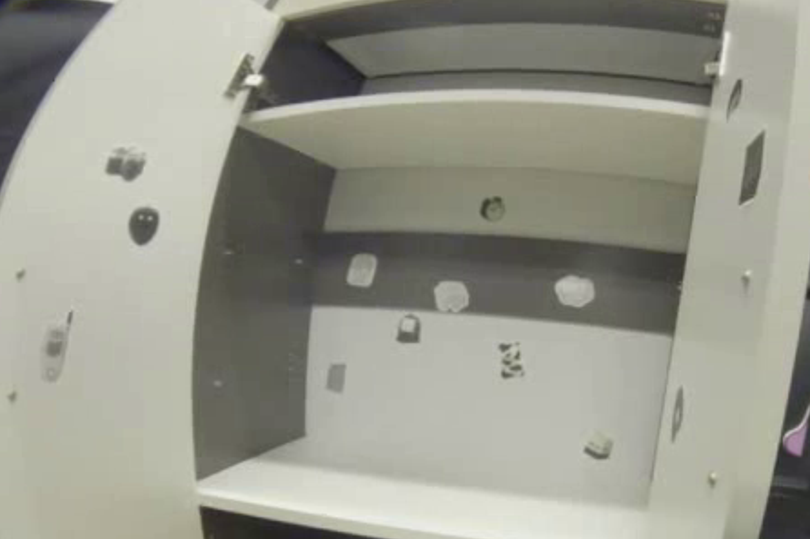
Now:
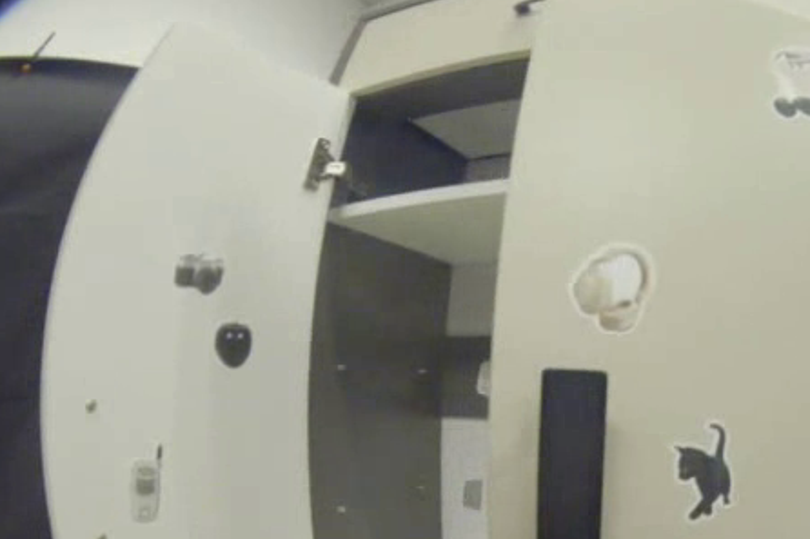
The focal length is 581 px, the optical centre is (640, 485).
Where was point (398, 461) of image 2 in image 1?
[271, 342]
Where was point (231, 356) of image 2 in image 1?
[140, 236]
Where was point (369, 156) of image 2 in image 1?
[283, 71]
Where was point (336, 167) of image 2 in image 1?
[255, 79]
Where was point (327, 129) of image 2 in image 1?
[254, 47]
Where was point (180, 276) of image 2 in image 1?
[110, 166]
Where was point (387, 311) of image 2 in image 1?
[276, 205]
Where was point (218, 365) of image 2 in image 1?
[128, 243]
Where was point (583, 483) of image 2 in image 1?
moved
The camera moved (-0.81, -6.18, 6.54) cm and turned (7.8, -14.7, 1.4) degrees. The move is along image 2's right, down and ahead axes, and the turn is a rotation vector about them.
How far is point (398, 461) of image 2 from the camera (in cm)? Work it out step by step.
Same point in image 1: (271, 342)
Lens distortion: too large to triangulate
Depth ≈ 62.8 cm
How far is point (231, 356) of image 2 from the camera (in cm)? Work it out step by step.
Same point in image 1: (140, 236)
Lens distortion: too large to triangulate
Depth ≈ 35.3 cm
